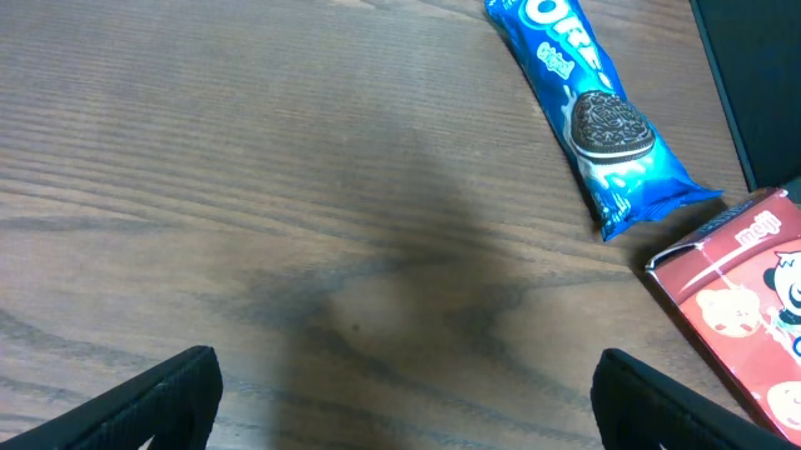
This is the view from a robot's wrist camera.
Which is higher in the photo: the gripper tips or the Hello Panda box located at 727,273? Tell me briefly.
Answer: In the photo, the Hello Panda box located at 727,273 appears higher than the gripper tips.
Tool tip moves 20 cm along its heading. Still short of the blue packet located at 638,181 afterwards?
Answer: No.
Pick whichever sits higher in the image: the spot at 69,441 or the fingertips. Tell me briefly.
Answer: The fingertips are higher in the image.
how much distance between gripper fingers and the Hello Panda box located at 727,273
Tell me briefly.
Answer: 16 cm away.
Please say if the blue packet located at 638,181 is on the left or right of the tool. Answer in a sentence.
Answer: That's right.
